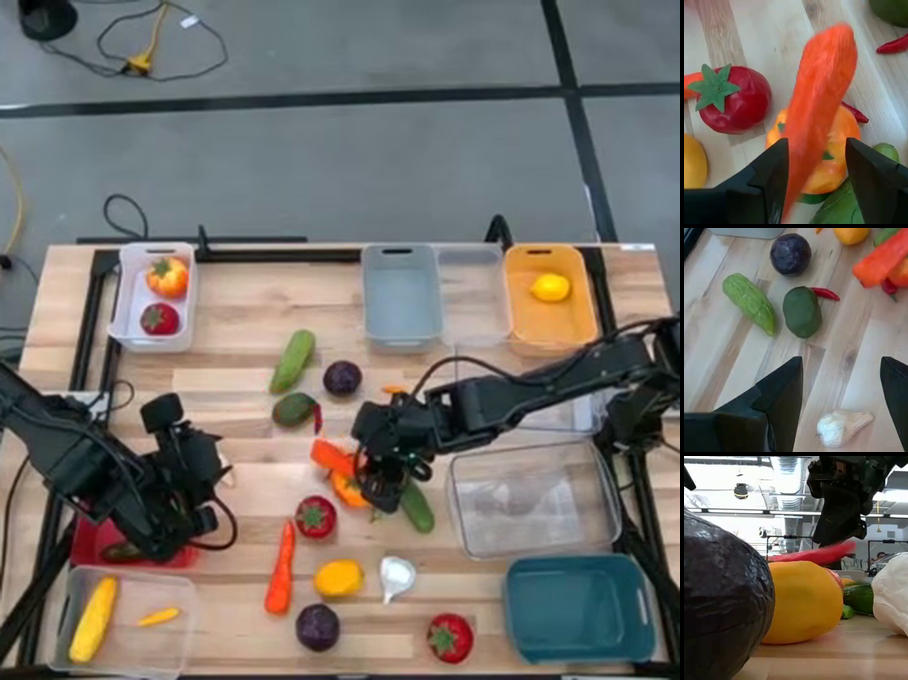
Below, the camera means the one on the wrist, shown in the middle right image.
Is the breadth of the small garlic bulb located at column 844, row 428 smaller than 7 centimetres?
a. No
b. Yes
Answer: b.
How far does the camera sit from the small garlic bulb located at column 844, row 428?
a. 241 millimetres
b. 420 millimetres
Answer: a.
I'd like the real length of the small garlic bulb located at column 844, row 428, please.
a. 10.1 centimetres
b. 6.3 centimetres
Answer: b.
